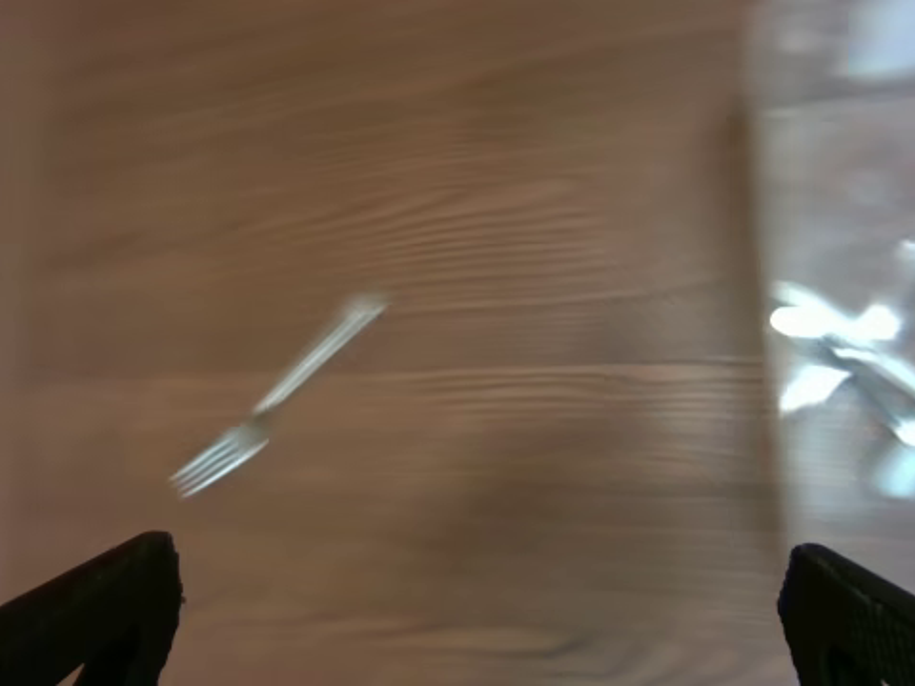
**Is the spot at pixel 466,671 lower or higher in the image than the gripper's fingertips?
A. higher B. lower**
B.

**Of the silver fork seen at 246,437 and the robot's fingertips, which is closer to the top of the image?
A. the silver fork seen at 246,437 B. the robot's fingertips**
A.

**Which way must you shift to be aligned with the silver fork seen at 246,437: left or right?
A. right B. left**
B.

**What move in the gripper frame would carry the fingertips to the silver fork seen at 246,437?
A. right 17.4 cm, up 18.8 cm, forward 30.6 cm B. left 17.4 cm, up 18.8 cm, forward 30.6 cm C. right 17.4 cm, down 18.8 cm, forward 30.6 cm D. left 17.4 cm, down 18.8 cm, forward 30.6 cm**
D.

